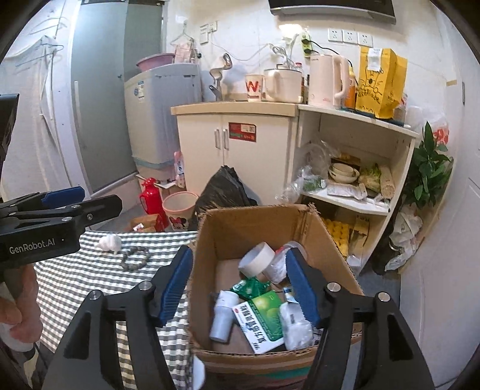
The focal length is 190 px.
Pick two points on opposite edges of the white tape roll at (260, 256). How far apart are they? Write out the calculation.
Physical span ≈ 7.6 cm
Opposite edges: (243, 273), (269, 246)
Apparent span = √((269 - 243)² + (273 - 246)²) = 37 px
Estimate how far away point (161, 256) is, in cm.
38.9
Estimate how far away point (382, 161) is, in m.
0.78
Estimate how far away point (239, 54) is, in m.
0.96
